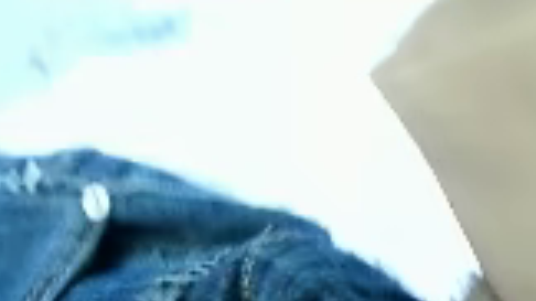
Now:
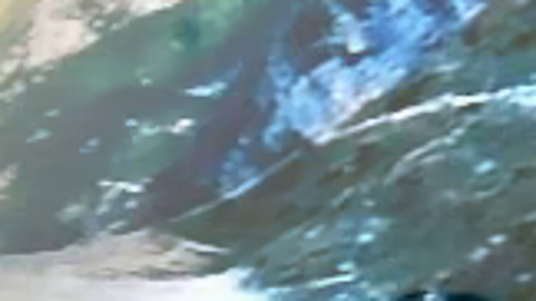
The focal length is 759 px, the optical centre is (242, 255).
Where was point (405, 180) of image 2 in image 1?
out of view
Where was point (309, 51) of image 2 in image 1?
out of view
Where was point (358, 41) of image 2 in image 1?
out of view
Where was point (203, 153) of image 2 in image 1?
out of view
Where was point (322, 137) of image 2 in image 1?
out of view
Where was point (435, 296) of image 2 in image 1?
out of view
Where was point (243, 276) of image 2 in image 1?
out of view
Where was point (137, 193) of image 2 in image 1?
out of view
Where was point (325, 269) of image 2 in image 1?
out of view
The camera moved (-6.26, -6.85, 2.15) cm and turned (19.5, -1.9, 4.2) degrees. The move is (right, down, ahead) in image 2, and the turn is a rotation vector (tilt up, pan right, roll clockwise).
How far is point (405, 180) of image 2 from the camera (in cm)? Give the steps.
In image 1: out of view, so can't triangulate
Estimated depth ≈ 22.4 cm
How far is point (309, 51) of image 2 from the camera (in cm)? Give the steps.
In image 1: out of view, so can't triangulate
Estimated depth ≈ 23.8 cm
